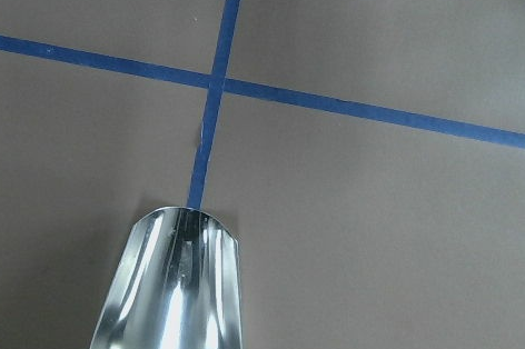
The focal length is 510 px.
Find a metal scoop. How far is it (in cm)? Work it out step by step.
Position in the image: (167, 342)
Opposite edges: (103, 308), (239, 308)
Size in pixels = 239 - 103 = 136 px
Real size ~ 8.9 cm
Distance = focal length * real size / size in pixels = 510 * 8.9 / 136 = 33.4 cm
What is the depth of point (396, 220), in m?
0.36
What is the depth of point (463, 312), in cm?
36.5
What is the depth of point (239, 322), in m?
0.34
